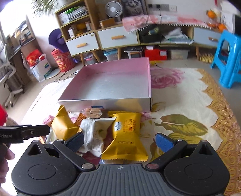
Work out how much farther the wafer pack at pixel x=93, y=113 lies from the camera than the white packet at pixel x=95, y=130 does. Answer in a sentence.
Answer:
The distance from the camera to the wafer pack at pixel x=93, y=113 minus the distance to the white packet at pixel x=95, y=130 comes out to 4.8 cm.
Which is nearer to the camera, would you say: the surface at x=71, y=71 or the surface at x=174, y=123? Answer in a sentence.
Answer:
Depth-wise, of the surface at x=71, y=71 and the surface at x=174, y=123, the nearer is the surface at x=174, y=123.
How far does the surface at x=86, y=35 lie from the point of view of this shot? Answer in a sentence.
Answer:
Seen from the camera, the surface at x=86, y=35 lies at a depth of 91.9 cm.
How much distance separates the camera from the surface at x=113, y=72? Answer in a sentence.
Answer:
Measured from the camera, the surface at x=113, y=72 is 38.9 cm away.
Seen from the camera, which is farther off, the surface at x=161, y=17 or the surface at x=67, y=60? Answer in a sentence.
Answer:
Comparing the surface at x=161, y=17 with the surface at x=67, y=60, the object at greater depth is the surface at x=67, y=60.
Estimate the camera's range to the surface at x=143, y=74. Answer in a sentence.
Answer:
From the viewpoint of this photo, the surface at x=143, y=74 is 34.6 cm away.
